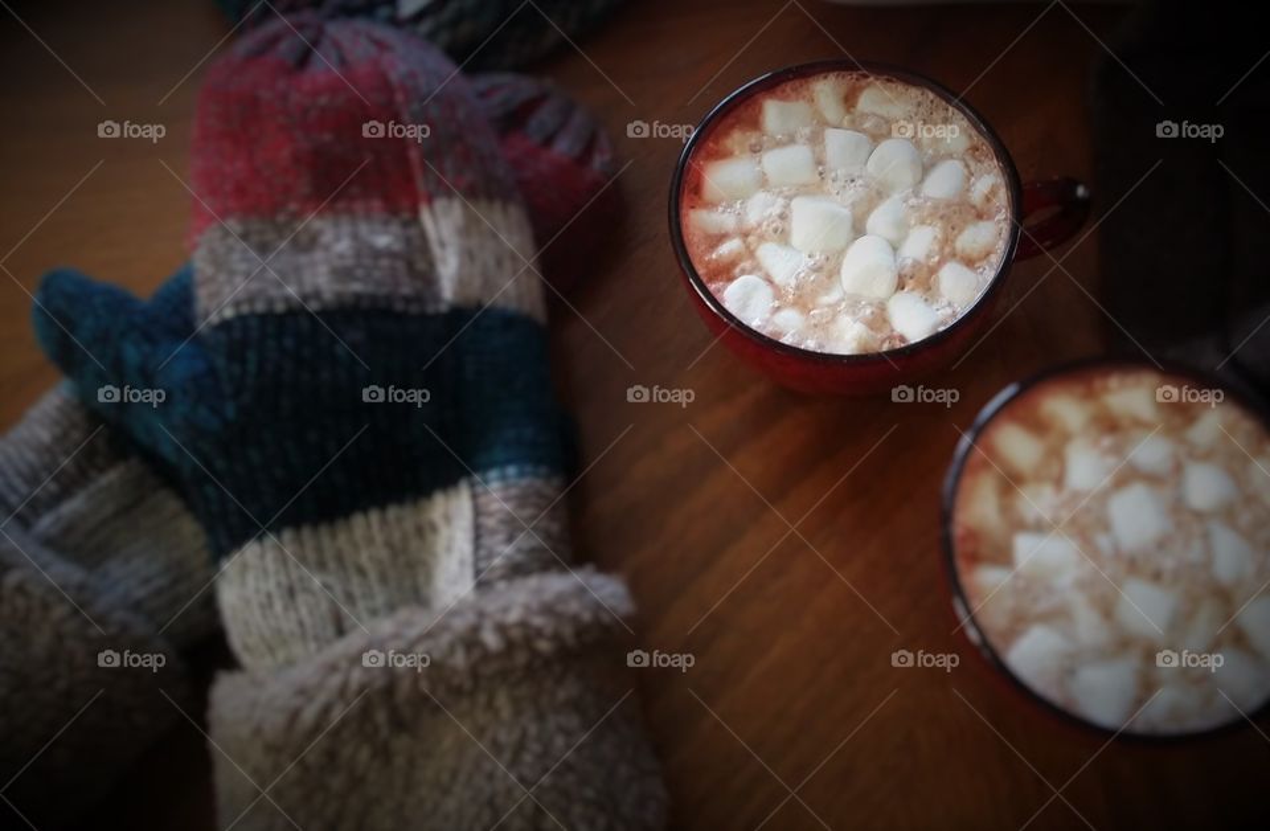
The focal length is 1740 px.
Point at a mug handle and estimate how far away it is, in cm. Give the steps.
Location: (1057, 221)
Endpoints: (1019, 258), (1076, 180)
Apparent size = sqrt((1076 - 1019)^2 + (258 - 180)^2) = 97 px
True size: about 2.8 cm
Depth = focal length * true size / apparent size = 1740 * 2.8 / 97 = 50.2 cm
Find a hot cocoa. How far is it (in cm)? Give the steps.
Location: (844, 212)
Endpoints: (680, 204), (1008, 220)
Apparent size = sqrt((1008 - 680)^2 + (220 - 204)^2) = 328 px
True size: about 9.4 cm
Depth = focal length * true size / apparent size = 1740 * 9.4 / 328 = 49.9 cm
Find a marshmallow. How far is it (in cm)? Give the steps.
Location: (1106, 691)
Endpoints: (1084, 716), (1135, 658)
Apparent size = sqrt((1135 - 1084)^2 + (716 - 658)^2) = 77 px
True size: about 2.0 cm
Depth = focal length * true size / apparent size = 1740 * 2.0 / 77 = 45.2 cm
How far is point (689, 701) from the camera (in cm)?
51.0
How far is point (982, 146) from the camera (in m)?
0.493
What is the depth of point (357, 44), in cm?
54.2
